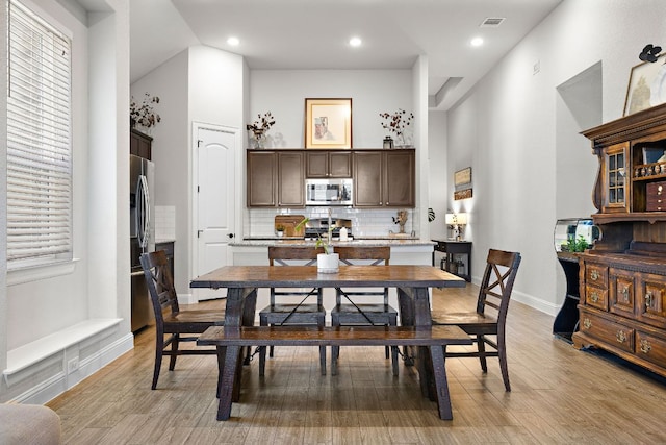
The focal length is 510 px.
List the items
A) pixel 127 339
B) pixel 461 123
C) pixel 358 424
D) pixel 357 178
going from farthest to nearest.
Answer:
pixel 461 123 > pixel 357 178 > pixel 127 339 > pixel 358 424

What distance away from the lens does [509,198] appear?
23.6ft

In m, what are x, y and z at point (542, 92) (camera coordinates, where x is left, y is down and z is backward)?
(-2.53, -1.57, -6.13)

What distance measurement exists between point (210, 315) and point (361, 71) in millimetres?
5741

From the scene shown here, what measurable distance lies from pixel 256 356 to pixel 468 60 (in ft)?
18.4

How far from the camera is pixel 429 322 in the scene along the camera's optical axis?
2951mm

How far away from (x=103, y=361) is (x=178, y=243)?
314 cm

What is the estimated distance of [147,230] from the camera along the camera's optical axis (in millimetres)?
5184

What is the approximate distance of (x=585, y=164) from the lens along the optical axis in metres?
5.71

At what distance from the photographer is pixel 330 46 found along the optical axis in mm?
7078

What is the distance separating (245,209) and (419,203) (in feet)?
8.64

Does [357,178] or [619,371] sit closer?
[619,371]

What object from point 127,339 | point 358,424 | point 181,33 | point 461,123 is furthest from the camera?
point 461,123

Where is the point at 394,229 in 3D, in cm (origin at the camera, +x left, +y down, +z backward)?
(-98, 12, -807)

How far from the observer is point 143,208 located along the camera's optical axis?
507 cm

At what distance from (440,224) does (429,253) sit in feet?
18.9

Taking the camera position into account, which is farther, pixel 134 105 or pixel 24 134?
pixel 134 105

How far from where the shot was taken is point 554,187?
19.0 ft

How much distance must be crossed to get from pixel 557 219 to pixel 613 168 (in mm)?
1746

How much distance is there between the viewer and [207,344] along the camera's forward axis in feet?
9.03

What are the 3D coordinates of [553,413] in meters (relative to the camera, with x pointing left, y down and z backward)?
(-1.24, 1.07, -2.86)

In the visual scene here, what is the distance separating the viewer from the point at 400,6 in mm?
5809

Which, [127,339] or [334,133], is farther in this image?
[334,133]
